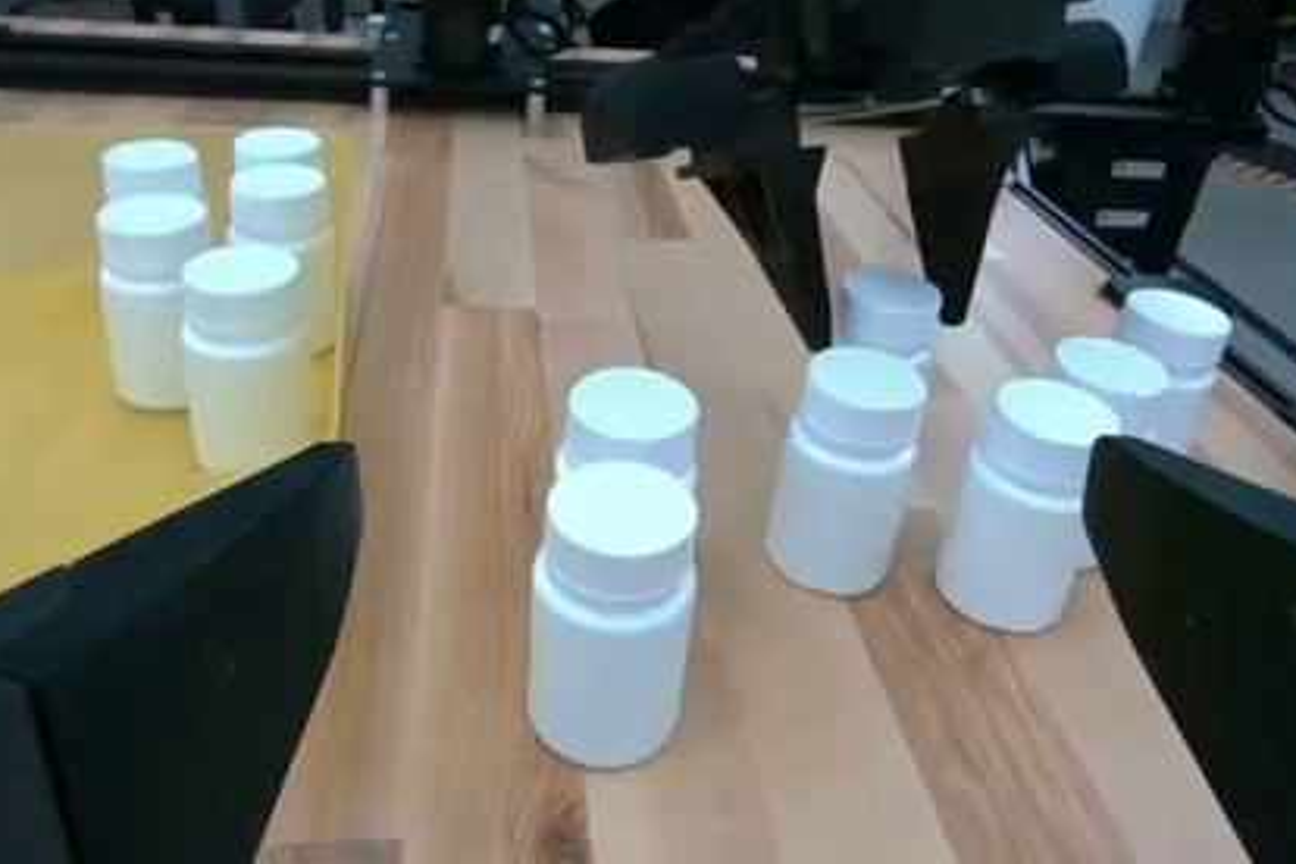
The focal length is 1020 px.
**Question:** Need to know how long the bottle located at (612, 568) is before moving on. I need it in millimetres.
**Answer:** approx. 79 millimetres

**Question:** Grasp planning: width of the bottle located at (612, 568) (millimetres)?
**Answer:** approx. 38 millimetres

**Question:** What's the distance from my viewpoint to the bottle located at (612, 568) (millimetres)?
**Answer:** approx. 226 millimetres

